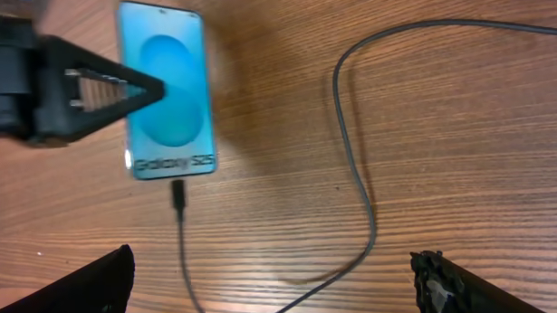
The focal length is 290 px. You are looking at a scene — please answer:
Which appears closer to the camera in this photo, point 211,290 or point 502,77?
point 502,77

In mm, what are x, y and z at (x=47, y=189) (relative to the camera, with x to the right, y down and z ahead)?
(-348, 50, 434)

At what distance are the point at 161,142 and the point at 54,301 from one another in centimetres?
18.4

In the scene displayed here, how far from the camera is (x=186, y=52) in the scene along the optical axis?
0.25m

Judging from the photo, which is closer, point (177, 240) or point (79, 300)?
point (79, 300)

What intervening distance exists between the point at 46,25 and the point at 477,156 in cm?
52.5

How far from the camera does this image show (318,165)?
0.905 feet

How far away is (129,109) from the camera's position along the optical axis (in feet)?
0.71

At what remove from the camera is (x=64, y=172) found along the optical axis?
41.4 cm

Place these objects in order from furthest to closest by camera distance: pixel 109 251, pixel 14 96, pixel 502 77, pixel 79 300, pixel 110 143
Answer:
pixel 109 251, pixel 110 143, pixel 502 77, pixel 14 96, pixel 79 300

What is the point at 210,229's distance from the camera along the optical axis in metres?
0.33

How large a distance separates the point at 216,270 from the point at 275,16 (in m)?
0.28

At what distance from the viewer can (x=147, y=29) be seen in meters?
0.23

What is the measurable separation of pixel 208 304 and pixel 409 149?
284 millimetres

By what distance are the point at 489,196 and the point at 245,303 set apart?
26.1 cm

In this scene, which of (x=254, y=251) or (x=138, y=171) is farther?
(x=254, y=251)

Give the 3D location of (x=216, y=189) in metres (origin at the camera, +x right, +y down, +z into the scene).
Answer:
(-0.067, 0.036, 0.321)

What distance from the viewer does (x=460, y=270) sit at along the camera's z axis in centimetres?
7.7

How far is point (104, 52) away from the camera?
35.6cm

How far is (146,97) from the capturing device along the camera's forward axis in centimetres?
22.4

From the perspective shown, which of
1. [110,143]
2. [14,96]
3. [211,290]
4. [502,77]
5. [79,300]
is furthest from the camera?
[110,143]

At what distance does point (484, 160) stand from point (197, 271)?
0.31m

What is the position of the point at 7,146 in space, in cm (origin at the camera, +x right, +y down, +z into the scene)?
(-43.1, -1.7, 45.8)
